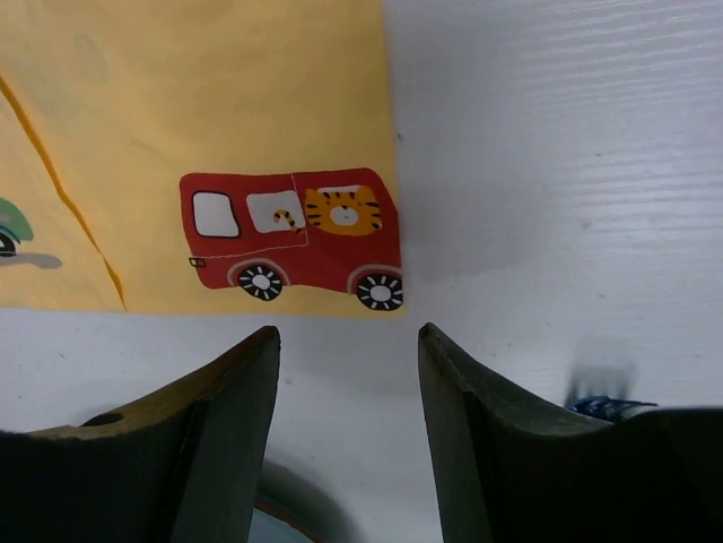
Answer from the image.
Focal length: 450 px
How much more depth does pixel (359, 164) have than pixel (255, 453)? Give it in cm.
The depth of pixel (359, 164) minus the depth of pixel (255, 453) comes out to 2.7 centimetres.
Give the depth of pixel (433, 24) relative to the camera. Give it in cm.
By my estimate, pixel (433, 24) is 11.2 centimetres from the camera.
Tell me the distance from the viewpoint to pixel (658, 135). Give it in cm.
The scene depth at pixel (658, 135) is 11.7 centimetres.
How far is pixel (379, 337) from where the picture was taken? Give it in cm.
The scene depth at pixel (379, 337) is 18.1 centimetres.
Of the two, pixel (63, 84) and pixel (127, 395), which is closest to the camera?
Comparing how far pixel (63, 84) and pixel (127, 395) are from the camera, the nearer is pixel (63, 84).
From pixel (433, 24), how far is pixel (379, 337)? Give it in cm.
The segment joining pixel (433, 24) and pixel (379, 337) has a length of 11.3 centimetres.
